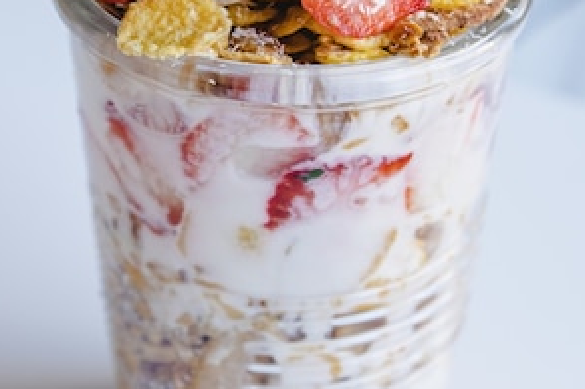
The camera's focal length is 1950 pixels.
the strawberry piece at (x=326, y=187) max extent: 1.1 inches
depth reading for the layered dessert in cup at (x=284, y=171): 14.0 inches
